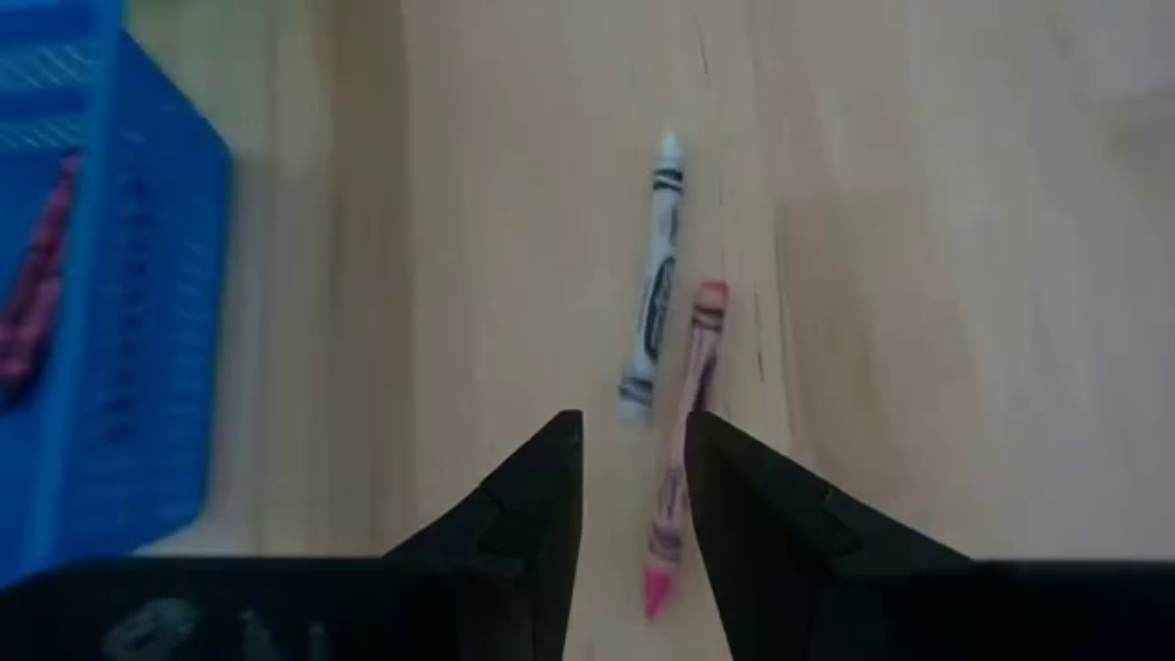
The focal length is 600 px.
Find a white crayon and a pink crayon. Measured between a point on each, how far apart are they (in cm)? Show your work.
White crayon: at (667, 175), depth ≈ 17.5 cm
Pink crayon: at (671, 522), depth ≈ 15.9 cm
Difference across the image ≈ 9.7 cm
Depth difference = 17.5 - 15.9 = 1.6 cm
Straight-line distance = √(difference across the image² + depth difference²) = √(9.7² + 1.6²) = 9.8 cm
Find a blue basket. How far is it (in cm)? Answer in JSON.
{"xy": [107, 430], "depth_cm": 14.2}
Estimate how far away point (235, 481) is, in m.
0.182
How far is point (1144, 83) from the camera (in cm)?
16.4
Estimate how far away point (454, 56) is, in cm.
19.6
